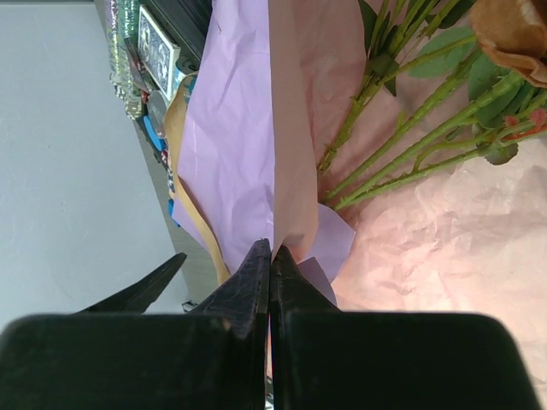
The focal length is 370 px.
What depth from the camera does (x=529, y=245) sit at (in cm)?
20.0

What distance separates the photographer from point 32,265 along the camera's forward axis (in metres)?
0.721

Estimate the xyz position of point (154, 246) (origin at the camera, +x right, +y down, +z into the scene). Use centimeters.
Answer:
(-27.4, 9.5, 85.1)

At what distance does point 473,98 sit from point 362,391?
7.65 inches

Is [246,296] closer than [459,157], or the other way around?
[246,296]

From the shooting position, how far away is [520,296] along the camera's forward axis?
0.700ft

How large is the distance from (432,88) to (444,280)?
13.0cm

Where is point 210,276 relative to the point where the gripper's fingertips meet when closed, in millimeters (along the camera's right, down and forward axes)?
(-112, 111, 518)

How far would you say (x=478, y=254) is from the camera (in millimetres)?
226

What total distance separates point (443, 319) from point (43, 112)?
0.878 m

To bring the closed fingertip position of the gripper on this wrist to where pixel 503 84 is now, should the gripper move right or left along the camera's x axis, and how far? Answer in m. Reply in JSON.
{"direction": "right", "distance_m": 0.102}

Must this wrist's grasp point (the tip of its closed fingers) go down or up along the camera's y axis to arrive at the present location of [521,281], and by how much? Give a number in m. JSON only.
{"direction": "down", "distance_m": 0.027}

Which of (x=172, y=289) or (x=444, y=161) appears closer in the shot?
(x=444, y=161)

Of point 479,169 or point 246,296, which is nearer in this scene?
point 246,296

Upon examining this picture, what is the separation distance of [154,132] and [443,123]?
384 mm

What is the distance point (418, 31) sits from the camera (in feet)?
0.586

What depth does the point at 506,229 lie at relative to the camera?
20.7 cm

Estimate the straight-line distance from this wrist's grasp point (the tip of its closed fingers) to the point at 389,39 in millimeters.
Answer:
122

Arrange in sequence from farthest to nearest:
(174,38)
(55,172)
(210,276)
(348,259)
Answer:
(55,172) > (210,276) > (174,38) > (348,259)

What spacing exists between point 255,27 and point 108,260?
0.732 meters

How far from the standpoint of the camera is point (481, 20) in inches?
4.76

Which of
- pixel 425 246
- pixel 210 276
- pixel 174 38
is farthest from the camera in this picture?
pixel 210 276

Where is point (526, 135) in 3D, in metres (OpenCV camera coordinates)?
(0.108, -0.030, 0.154)

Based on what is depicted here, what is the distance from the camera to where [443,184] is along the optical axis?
23.3 cm

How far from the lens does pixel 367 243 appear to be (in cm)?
30.8

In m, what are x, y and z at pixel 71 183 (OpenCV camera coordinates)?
(-0.417, -0.045, 0.765)

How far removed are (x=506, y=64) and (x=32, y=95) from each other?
845 mm
